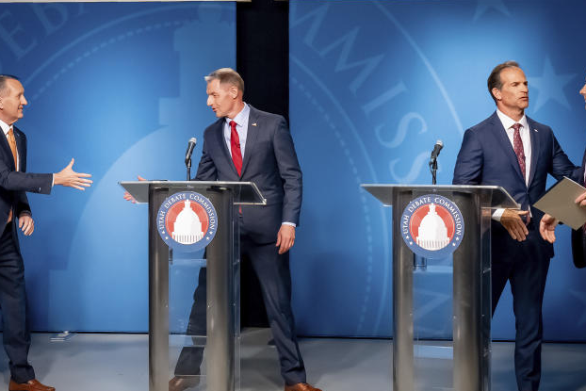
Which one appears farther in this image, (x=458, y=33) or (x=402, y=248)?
(x=458, y=33)

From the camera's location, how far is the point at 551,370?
5650mm

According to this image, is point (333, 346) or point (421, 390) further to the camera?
point (333, 346)

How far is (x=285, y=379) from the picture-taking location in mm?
4938

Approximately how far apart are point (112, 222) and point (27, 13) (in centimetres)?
165

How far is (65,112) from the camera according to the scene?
6.61 metres

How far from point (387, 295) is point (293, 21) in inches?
81.5

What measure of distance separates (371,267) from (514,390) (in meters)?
1.74

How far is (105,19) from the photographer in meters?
6.59

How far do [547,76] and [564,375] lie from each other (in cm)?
213

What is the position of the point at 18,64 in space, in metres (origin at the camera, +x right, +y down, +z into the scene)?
(-2.00, -0.96, 6.60)

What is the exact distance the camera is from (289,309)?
16.1ft

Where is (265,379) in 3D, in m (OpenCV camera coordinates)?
(-0.16, 1.06, 5.31)

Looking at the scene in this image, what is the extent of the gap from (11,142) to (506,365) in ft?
10.6

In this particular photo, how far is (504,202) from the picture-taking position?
4254 mm

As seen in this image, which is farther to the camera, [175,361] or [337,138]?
[337,138]

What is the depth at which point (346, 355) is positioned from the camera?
602 centimetres

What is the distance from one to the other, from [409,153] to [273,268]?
2.00 metres

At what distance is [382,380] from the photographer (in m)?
5.36

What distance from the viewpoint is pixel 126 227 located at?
21.7ft

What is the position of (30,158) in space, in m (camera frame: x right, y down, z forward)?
(-1.91, -0.27, 6.60)
